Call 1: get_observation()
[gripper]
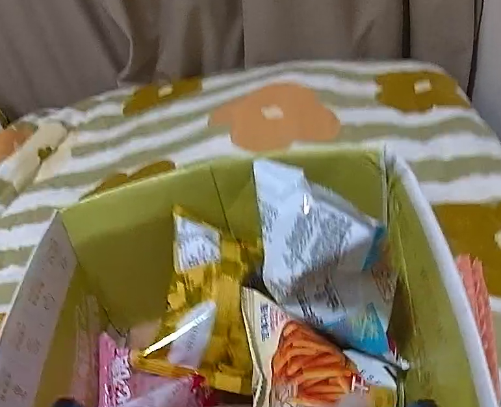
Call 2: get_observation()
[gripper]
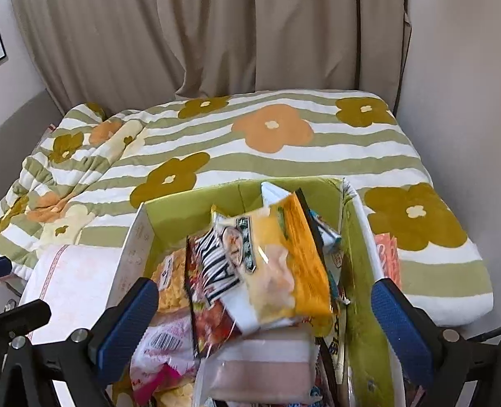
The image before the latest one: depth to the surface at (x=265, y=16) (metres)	1.135
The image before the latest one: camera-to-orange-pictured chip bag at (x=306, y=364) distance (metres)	0.196
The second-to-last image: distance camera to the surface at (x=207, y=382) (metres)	0.213
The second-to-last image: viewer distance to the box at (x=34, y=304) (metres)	0.205
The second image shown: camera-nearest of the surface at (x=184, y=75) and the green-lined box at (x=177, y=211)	green-lined box at (x=177, y=211)
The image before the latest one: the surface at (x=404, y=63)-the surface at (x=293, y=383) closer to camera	surface at (x=293, y=383)
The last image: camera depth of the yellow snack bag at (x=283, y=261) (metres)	0.167
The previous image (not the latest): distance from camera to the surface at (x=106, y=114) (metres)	1.157
